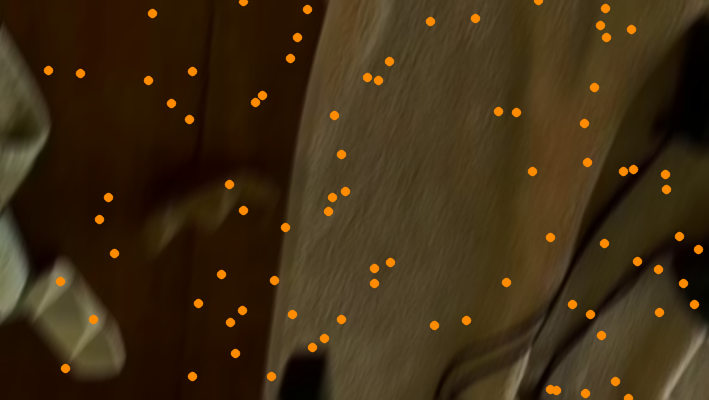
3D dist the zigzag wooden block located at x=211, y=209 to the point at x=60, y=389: 16.0 cm
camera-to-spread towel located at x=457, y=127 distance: 50.1 cm
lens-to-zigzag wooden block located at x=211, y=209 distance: 47.5 cm
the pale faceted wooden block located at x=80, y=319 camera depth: 49.0 cm
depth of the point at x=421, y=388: 58.6 cm
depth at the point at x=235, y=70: 46.7 cm
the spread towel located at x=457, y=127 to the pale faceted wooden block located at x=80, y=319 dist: 23.8 cm
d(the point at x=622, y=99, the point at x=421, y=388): 23.5 cm
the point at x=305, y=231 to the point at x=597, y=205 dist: 18.6 cm
